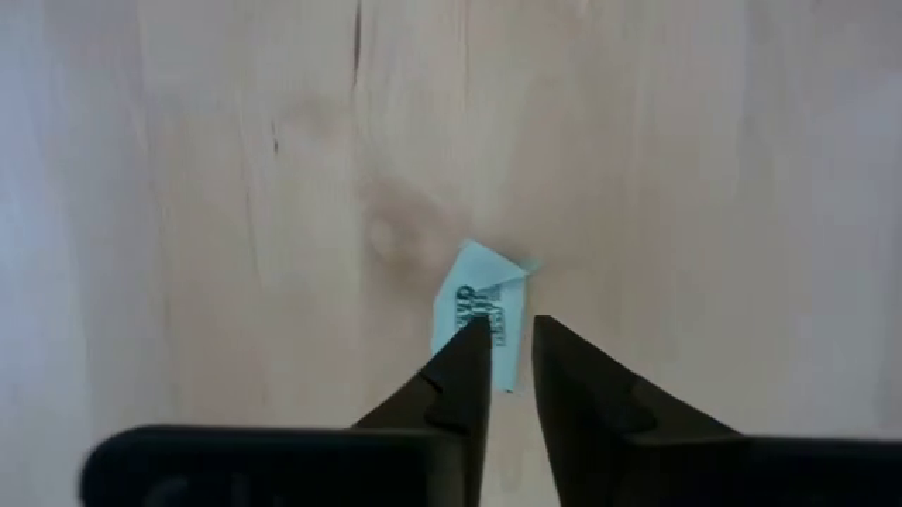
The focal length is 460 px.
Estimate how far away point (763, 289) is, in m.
0.168
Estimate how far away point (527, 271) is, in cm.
18.0
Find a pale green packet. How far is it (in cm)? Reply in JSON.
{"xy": [484, 288], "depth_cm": 18.0}
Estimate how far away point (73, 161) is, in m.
0.205
